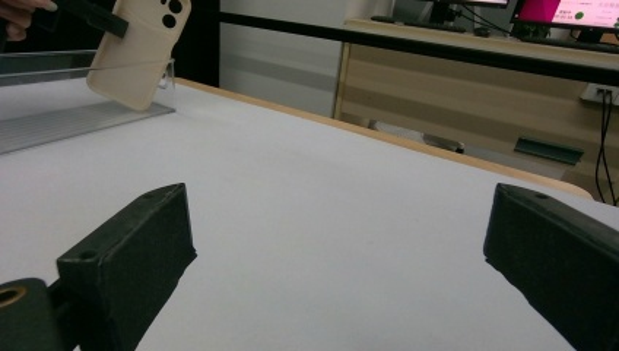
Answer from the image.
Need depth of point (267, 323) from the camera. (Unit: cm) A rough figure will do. Around 18 cm
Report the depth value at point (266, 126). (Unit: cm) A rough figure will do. Around 45 cm
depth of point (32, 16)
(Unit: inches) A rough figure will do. Around 15 in
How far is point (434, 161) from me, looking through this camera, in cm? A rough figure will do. Around 40 cm
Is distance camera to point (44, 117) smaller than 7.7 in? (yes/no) No
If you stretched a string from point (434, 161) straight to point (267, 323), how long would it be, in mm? Around 306 mm
